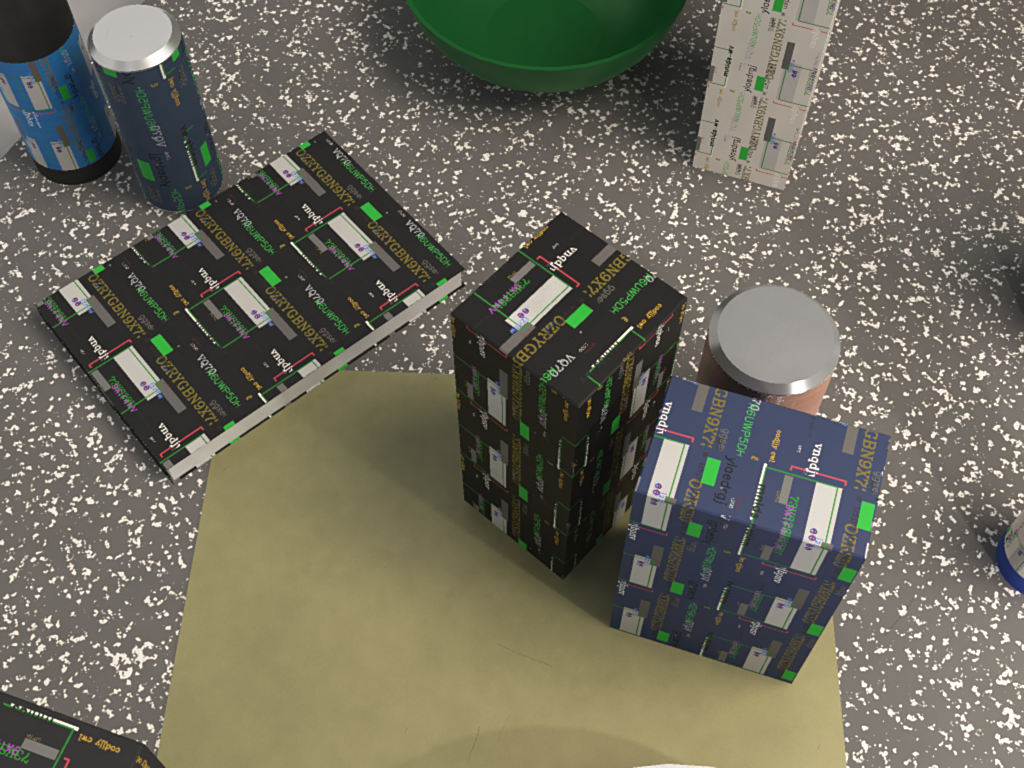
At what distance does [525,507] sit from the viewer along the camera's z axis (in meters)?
0.665

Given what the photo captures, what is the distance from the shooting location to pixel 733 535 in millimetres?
551

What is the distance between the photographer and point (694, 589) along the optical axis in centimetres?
61.0

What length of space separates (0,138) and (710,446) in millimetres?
741

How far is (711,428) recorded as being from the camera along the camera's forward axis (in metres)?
0.561

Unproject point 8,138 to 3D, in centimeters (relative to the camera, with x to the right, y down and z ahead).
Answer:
(-41.6, -20.3, 105.8)

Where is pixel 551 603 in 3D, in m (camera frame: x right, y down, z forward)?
(0.021, 0.119, 0.695)

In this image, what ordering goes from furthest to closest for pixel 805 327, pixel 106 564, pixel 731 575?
pixel 106 564, pixel 805 327, pixel 731 575

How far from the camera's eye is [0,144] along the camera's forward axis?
1052mm

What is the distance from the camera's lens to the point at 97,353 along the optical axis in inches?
29.78

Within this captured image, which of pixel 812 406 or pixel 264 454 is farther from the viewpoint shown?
pixel 264 454

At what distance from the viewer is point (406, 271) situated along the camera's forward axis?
78.7 cm

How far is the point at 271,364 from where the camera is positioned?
753 millimetres

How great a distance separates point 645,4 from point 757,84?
16.4 centimetres

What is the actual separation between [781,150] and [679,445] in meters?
0.325

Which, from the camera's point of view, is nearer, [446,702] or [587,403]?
[587,403]

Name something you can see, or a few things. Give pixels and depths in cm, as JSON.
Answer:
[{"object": "book", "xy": [249, 302], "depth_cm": 77.5}, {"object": "can", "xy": [156, 106], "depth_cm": 74.7}]

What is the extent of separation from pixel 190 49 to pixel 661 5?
0.333 metres
